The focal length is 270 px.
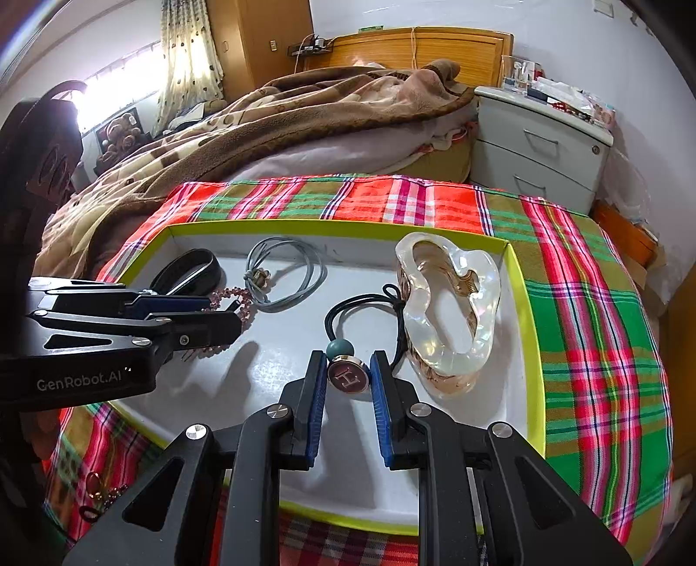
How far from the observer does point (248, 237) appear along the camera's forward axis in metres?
0.188

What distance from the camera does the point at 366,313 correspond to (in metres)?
0.154

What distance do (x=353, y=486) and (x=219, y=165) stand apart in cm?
51.1

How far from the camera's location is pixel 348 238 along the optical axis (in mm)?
170

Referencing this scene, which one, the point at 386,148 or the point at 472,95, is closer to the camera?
the point at 386,148

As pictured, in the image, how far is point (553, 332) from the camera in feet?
0.426

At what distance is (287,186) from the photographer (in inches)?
10.92

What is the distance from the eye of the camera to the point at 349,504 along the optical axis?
8.8 centimetres

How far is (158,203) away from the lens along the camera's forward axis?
0.363 metres

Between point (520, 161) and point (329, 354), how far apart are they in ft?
2.455

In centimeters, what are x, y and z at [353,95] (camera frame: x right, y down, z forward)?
(2.5, -69.9, 76.3)

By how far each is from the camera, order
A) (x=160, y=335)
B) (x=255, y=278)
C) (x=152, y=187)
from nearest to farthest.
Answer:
(x=160, y=335)
(x=255, y=278)
(x=152, y=187)

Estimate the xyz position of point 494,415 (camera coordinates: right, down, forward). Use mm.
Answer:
(73, 60, 106)

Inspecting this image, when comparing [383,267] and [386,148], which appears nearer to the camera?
[383,267]

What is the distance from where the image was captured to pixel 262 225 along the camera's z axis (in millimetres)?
180

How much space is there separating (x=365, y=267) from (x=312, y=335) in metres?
0.059

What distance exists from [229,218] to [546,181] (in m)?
0.740

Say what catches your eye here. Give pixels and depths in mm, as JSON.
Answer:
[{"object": "button", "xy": [348, 378], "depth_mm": 119}]
